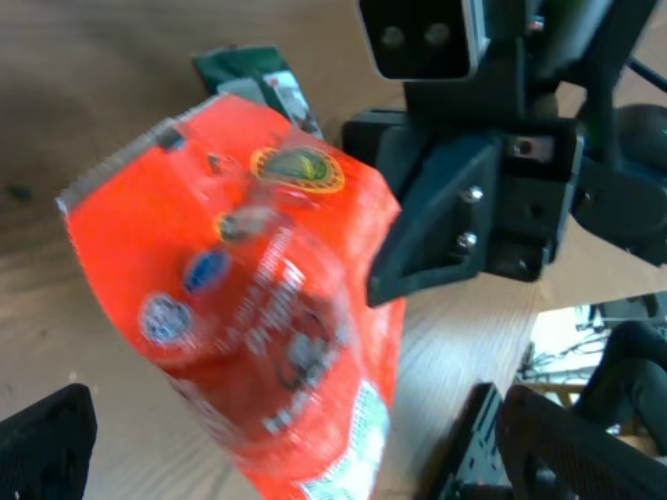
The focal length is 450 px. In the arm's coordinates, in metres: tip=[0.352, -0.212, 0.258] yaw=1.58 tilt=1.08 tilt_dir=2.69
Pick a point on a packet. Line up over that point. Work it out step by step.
Packet: pixel (228, 306)
Going straight down, the gripper lands at: (13, 446)
Error right in the image: about -0.006 m, ignoring height (the point only appears right of the landing spot because of the viewpoint)
Error up in the image: about 0.026 m
Image right, in the arm's axes = (cos(yaw), sin(yaw)) = (cos(1.58), sin(1.58)) = (-0.009, 1.000)
Image up, in the arm's axes = (-sin(yaw), cos(yaw)) = (-1.000, -0.009)
Move = error right * image right + error up * image up = -0.006 * (-0.009, 1.000) + 0.026 * (-1.000, -0.009) = (-0.026, -0.006) m
New position = tip + move = (0.352, -0.212) + (-0.026, -0.006) = (0.326, -0.218) m
Distance to move = sqrt((-0.026)^2 + (-0.006)^2) = 0.027 m
Already lined up (within 0.02 m)? 0.027 >= 0.02, so no
